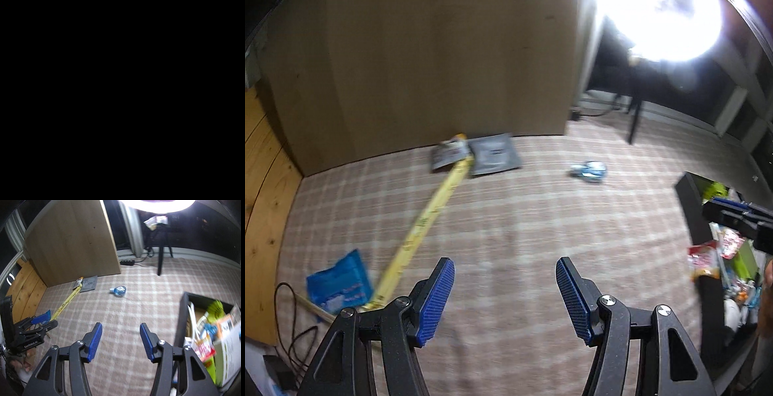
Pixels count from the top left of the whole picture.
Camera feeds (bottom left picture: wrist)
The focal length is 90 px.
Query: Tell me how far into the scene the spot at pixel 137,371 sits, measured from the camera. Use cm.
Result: approximately 16.8 centimeters
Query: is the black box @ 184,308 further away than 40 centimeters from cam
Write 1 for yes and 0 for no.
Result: 0
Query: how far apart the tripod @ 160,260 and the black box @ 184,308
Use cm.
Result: approximately 18.1 centimeters
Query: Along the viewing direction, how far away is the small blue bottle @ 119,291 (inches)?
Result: approximately 11.5 inches
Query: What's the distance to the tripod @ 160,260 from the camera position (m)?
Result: approximately 0.272 meters
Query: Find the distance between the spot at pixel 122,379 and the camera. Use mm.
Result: approximately 163 millimeters
